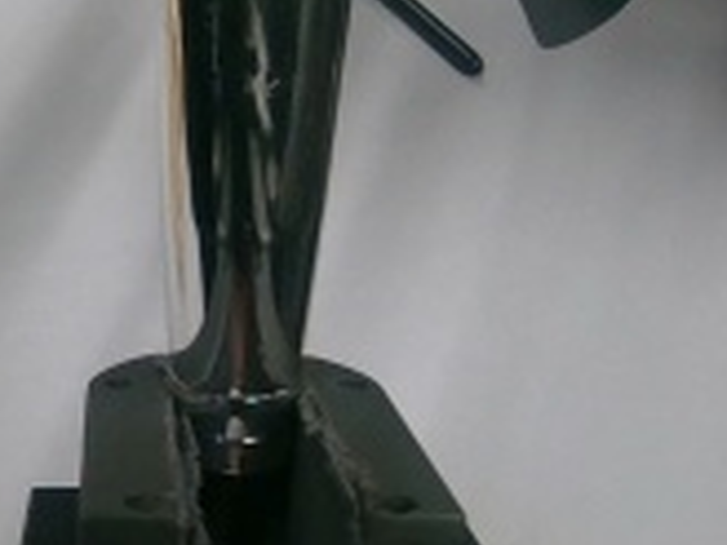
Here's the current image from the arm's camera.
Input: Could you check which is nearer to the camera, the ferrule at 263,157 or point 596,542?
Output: The ferrule at 263,157 is in front.
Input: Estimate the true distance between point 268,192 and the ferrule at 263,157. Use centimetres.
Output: approx 0.3 centimetres
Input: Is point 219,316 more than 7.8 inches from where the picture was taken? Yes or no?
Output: No.
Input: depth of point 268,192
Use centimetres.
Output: It's 8.8 centimetres away.
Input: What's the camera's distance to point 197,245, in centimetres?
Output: Approximately 9.0 centimetres.
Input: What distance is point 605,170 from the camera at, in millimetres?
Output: It's 278 millimetres away.
